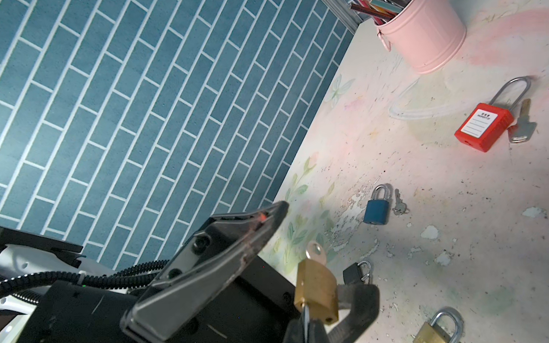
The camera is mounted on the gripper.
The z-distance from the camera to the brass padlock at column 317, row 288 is 101 mm.
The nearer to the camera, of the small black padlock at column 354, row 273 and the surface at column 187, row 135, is the small black padlock at column 354, row 273.
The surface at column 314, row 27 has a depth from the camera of 771 mm.
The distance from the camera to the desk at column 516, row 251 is 208 mm.
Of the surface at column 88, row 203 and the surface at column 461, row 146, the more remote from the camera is the surface at column 88, row 203.
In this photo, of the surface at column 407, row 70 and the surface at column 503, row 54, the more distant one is the surface at column 407, row 70.
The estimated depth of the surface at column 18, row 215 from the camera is 622 mm.
